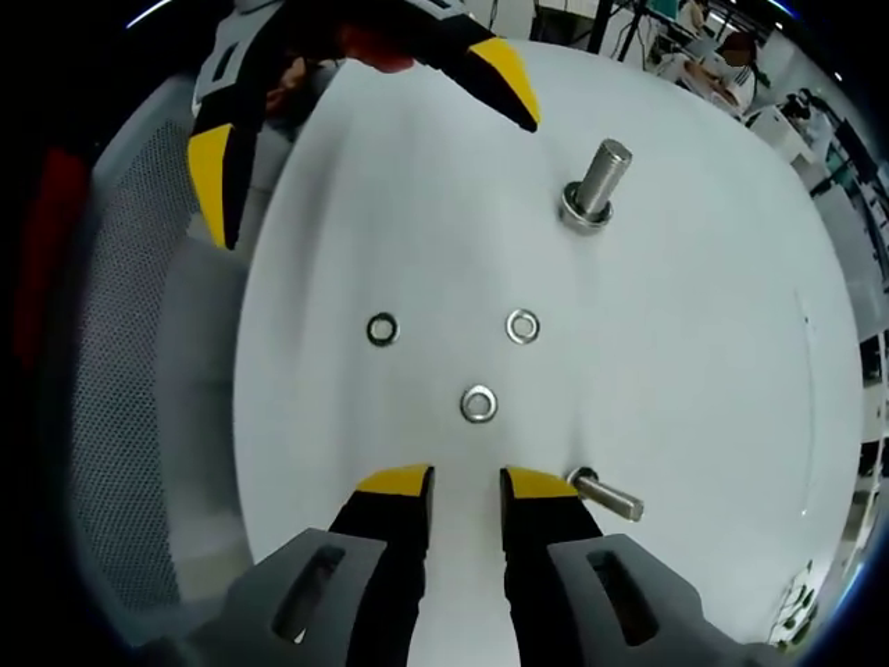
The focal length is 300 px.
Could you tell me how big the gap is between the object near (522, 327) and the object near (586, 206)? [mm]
64 mm
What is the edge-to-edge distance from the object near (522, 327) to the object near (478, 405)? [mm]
30 mm
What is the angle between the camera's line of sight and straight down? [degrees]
15°
